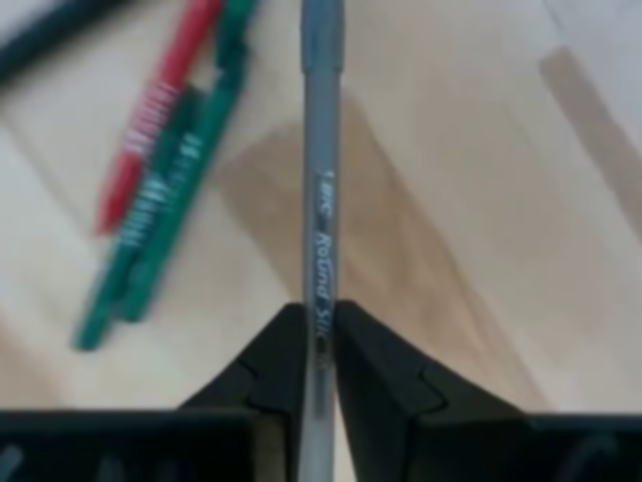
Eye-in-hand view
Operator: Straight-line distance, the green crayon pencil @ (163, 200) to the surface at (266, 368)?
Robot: Around 74 mm
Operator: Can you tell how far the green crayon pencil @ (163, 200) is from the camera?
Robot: Around 127 mm
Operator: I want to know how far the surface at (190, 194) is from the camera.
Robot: Around 129 mm
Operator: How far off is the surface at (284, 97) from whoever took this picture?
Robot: Around 127 mm
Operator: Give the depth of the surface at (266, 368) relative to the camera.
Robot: Around 71 mm
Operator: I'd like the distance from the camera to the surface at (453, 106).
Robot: Around 126 mm
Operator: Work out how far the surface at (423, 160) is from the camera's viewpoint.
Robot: Around 129 mm
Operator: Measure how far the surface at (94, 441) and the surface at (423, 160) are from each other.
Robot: Around 113 mm
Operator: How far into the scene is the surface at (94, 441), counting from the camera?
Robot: Around 33 mm
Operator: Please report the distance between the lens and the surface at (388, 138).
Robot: Around 128 mm
